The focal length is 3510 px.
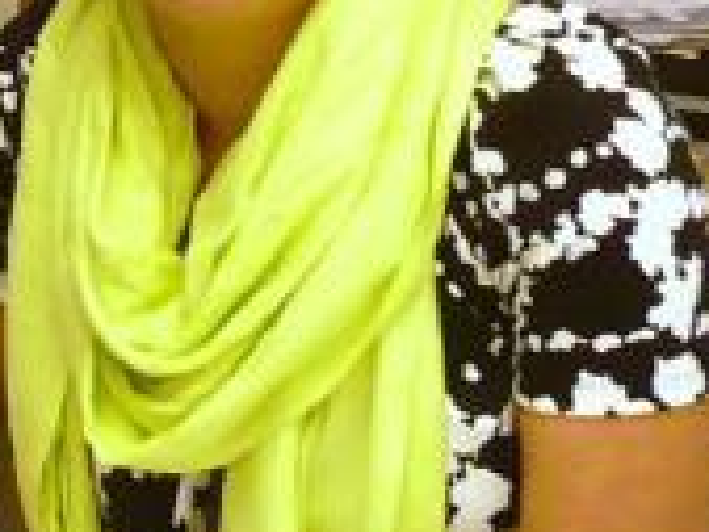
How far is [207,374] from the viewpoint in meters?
2.08

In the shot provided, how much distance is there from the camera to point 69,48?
7.28ft

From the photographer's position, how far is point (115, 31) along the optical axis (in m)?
2.20

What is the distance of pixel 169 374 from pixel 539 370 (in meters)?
0.22

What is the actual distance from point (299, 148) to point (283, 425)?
6.4 inches

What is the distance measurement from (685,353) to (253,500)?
267 mm

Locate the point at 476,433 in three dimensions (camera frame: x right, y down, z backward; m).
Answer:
(0.07, 0.10, -2.10)

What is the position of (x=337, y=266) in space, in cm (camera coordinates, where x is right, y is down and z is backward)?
(-1, 0, -204)

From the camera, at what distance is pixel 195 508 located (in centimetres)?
219

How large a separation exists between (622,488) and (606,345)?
80mm

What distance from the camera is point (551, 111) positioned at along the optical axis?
2049 millimetres

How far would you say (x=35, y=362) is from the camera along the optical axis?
2.17m

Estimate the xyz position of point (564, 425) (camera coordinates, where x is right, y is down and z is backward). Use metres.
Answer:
(0.12, 0.09, -2.01)

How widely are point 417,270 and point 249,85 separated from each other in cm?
18

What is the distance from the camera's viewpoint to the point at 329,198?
2052 millimetres

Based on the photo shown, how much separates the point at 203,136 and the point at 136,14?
9cm

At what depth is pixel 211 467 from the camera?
82.7 inches

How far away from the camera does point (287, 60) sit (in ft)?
6.86
